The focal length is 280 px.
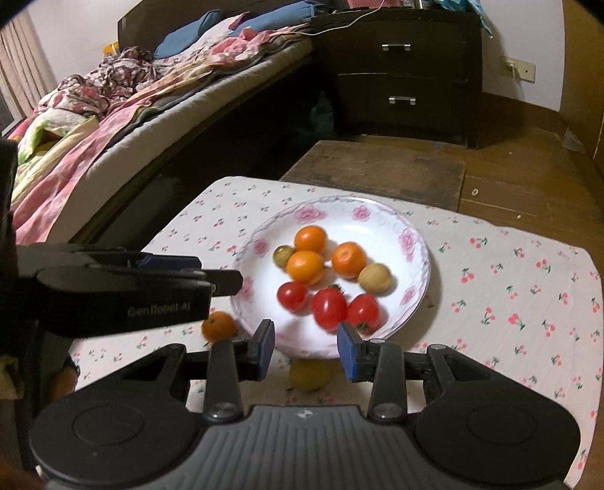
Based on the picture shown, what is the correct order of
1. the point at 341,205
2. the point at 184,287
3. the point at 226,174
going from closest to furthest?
the point at 184,287 < the point at 341,205 < the point at 226,174

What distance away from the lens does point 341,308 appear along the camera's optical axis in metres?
0.22

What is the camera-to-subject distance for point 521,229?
56.6cm

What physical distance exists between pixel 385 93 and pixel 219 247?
2.707 ft

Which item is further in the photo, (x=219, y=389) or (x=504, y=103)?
(x=504, y=103)

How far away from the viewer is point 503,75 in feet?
2.57

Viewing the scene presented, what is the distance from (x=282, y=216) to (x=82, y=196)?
12.06 inches

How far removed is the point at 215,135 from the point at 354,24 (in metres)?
0.61

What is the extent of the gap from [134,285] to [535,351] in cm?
28.8

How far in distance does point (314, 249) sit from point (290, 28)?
88.2cm

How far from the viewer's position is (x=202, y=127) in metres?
0.50

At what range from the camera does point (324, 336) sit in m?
0.23

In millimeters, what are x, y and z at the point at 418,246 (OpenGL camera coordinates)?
(104, 15, -244)

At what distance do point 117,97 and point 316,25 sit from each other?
0.75 m

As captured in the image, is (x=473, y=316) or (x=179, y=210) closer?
(x=473, y=316)

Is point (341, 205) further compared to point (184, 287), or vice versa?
point (341, 205)

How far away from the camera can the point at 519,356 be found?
17.7cm

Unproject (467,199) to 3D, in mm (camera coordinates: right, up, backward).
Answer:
(452, 176, -673)

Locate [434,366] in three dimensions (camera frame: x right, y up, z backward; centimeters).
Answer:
(4.0, -3.2, -7.5)

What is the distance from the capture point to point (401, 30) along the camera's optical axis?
60.7cm

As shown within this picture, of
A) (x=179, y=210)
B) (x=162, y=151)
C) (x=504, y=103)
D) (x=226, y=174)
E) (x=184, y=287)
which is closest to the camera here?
(x=184, y=287)

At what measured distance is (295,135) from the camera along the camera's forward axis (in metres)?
0.81

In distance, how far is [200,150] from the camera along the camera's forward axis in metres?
0.50
